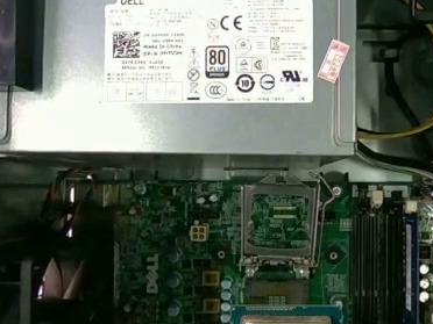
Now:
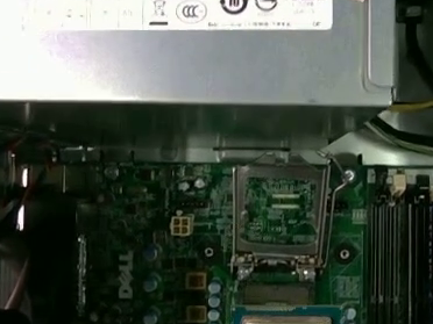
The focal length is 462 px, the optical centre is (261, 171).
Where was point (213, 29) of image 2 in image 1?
[231, 102]
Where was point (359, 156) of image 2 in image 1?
[345, 174]
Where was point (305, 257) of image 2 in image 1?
[301, 258]
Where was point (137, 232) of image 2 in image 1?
[162, 238]
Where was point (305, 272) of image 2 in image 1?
[301, 271]
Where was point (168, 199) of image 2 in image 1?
[187, 210]
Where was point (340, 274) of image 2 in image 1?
[330, 272]
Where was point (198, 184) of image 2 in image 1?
[212, 198]
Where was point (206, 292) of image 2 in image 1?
[219, 287]
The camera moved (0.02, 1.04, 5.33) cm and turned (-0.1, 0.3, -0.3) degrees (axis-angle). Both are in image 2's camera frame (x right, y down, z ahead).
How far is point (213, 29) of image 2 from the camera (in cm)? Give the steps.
Same point in image 1: (231, 102)
Lens distortion: small
With the camera's turn undone = (231, 102) rotated by (0.1, -0.3, 0.3) degrees = (229, 101)
Shift in y = 101 − 29 = 72 px
Pixels from centre = 101 − 171 = -70 px
Depth = (focal length × move down − pixels from centre × move ahead) ÷ shift = (462 × 1.04 − (-70) × 5.33) ÷ 72 = (480.48 − (-373.1)) ÷ 72 = 853.58 ÷ 72 = 11.9 cm
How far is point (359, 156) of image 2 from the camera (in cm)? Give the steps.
Same point in image 1: (345, 174)
Lens distortion: small
With the camera's turn undone = (345, 174) rotated by (0.1, -0.3, 0.3) degrees = (342, 174)
Shift in y = 174 − 156 = 18 px
Pixels from centre = 174 − 171 = 3 px
Depth = (focal length × move down − pixels from centre × move ahead) ÷ shift = (462 × 1.04 − 3 × 5.33) ÷ 18 = (480.48 − 15.99) ÷ 18 = 464.49 ÷ 18 = 25.8 cm
